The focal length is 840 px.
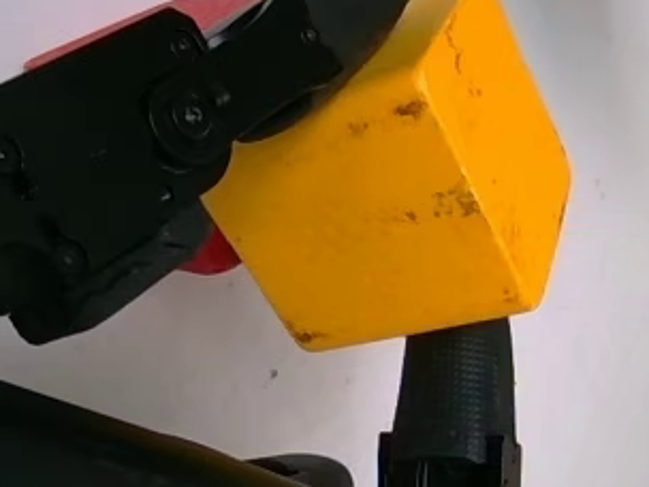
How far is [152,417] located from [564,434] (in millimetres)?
258

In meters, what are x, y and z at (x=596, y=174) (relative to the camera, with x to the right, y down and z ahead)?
(0.130, -0.033, 0.408)

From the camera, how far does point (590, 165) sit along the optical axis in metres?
0.40

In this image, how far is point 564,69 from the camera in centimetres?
37.4

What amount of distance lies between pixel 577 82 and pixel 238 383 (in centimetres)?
22.2

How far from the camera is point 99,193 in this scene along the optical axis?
0.284 ft

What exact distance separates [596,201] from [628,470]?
0.18 m

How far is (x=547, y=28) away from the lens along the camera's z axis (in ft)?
1.18

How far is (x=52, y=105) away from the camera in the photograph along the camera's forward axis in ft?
0.27

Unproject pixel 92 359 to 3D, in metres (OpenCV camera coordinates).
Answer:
(-0.060, 0.030, 0.217)

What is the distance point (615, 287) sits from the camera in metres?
0.44

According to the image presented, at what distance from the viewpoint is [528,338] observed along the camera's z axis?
38.1cm

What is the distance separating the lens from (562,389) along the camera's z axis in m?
0.41

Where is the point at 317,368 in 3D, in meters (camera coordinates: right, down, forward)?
(-0.003, 0.042, 0.281)

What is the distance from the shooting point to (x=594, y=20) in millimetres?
387

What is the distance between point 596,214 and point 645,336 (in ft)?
0.35

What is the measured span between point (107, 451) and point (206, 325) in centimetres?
17.8
